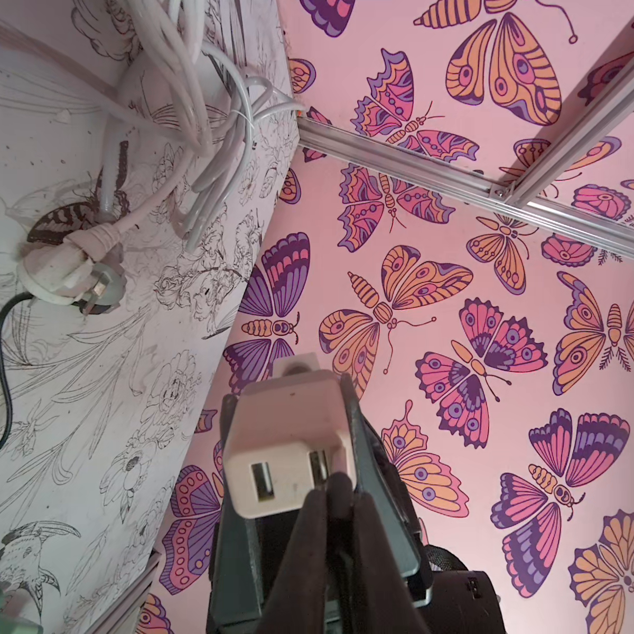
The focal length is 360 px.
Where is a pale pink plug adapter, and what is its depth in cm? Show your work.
Pixel: (289, 434)
Endpoints: (224, 447), (347, 422)
Apparent span = sqrt((347 - 224)**2 + (447 - 422)**2) = 126 px
Actual span ~ 4.0 cm
Depth = focal length * actual span / apparent span = 360 * 4.0 / 126 = 11.4 cm
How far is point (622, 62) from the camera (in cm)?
38.6
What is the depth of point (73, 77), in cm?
19.7
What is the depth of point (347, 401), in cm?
13.6
